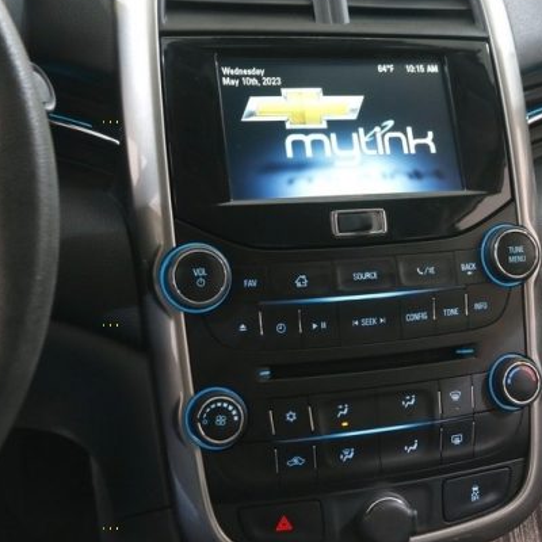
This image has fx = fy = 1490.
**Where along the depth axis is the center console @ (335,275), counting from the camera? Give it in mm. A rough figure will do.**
It's about 998 mm away.

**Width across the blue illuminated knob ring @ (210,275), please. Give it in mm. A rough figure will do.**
Close to 48 mm.

